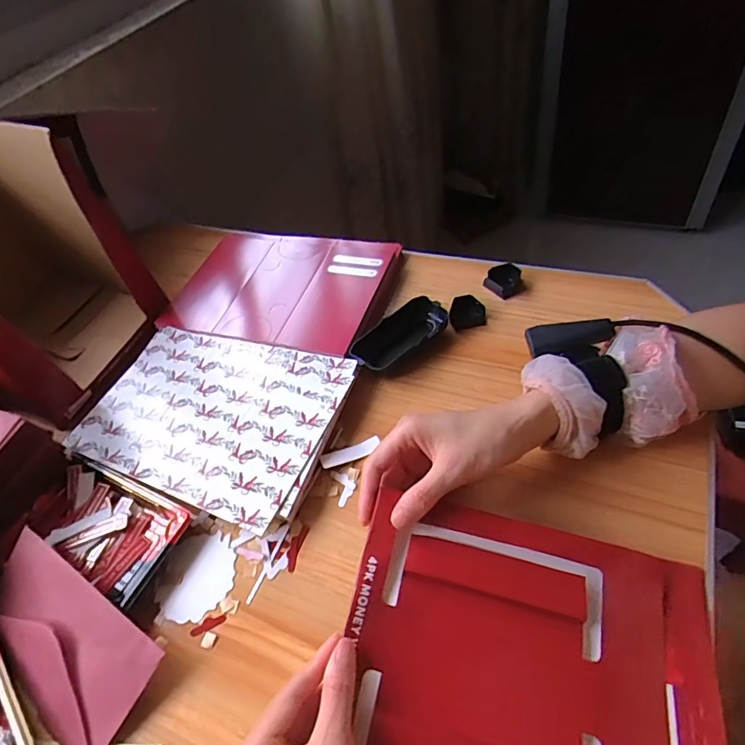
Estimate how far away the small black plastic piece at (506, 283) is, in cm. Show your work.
Edge pixels: (483, 283), (524, 283)
Actual span ≈ 4.9 cm
Apparent span = 524 − 483 = 41 px
Focal length ≈ 480 px
Depth = focal length × actual span / apparent span = 480 × 4.9 / 41 = 57.4 cm
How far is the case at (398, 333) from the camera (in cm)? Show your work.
Edge pixels: (357, 361), (441, 305)
Actual span ≈ 10.9 cm
Apparent span = √((441 − 357)² + (361 − 305)²) = 101 px
Depth = focal length × actual span / apparent span = 480 × 10.9 / 101 = 51.8 cm
